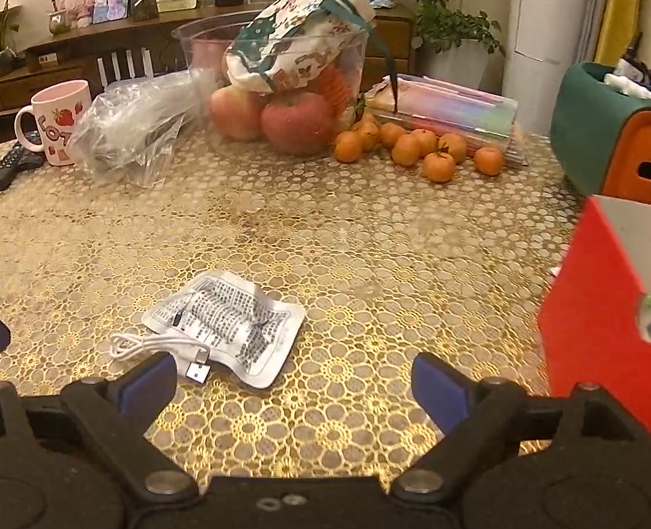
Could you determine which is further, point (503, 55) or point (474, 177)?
point (503, 55)

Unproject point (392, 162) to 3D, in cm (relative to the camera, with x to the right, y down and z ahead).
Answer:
(7.7, -11.5, 47.6)

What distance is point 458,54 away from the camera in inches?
55.81

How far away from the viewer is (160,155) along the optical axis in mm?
442

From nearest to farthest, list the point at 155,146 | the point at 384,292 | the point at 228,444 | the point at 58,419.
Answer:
the point at 58,419 → the point at 228,444 → the point at 384,292 → the point at 155,146

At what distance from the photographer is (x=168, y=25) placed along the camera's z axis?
55.42 inches

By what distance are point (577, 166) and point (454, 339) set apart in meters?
0.249

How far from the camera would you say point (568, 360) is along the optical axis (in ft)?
0.770

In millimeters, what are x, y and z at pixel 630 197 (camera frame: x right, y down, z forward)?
(303, -64, 345)

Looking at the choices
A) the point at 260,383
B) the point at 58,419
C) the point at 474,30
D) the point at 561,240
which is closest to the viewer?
the point at 58,419

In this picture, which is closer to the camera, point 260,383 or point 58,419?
point 58,419

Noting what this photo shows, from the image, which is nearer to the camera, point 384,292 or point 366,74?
point 384,292

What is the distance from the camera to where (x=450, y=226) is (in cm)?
38.6

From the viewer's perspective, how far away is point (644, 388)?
5.81 inches

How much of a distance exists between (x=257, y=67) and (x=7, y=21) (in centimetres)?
218.1

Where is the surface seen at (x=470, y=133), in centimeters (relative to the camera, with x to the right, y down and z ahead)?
(16.9, -15.0, 46.2)

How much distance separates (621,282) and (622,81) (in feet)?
0.884

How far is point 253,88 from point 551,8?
135.1 cm

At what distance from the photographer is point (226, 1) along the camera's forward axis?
5.102ft

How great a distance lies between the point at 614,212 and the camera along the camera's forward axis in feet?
0.755

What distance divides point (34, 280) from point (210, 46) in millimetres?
310

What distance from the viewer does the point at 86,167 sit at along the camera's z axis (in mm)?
432

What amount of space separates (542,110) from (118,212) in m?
1.535
